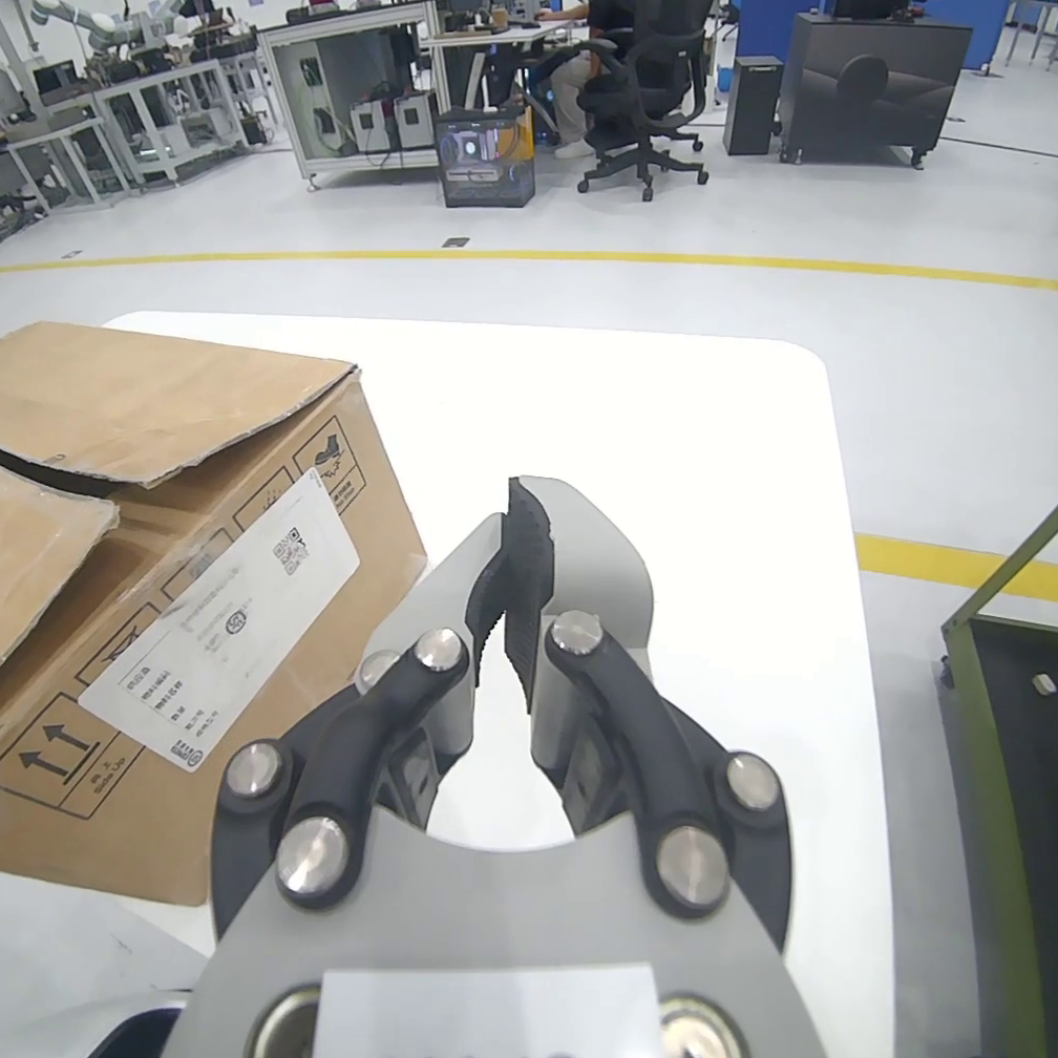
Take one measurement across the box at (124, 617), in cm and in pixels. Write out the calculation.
True span ≈ 27.2 cm
Edges: (89, 886), (162, 338)
Apparent span = √((162 - 89)² + (886 - 338)²) = 553 px
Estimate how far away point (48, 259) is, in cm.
304.5
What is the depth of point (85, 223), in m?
3.49
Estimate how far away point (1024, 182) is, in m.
2.28
